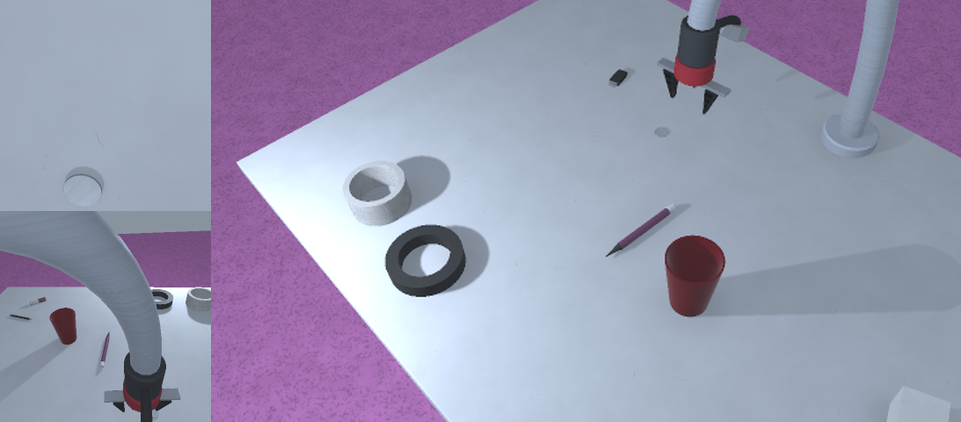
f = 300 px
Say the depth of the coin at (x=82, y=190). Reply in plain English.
Looking through the camera, the coin at (x=82, y=190) is about 0.182 m away.

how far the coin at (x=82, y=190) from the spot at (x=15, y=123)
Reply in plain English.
The spot at (x=15, y=123) lies at a distance from the coin at (x=82, y=190) of about 0.054 m.

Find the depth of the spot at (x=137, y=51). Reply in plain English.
From the look of it, the spot at (x=137, y=51) is 0.148 m from the camera.

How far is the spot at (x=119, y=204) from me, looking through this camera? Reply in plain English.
From the lens, the spot at (x=119, y=204) is about 0.185 m away.

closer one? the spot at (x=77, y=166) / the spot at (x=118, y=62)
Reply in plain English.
For the spot at (x=77, y=166) versus the spot at (x=118, y=62), closer to the camera is the spot at (x=118, y=62).

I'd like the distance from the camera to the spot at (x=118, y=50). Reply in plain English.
The spot at (x=118, y=50) has a depth from the camera of 0.149 m.

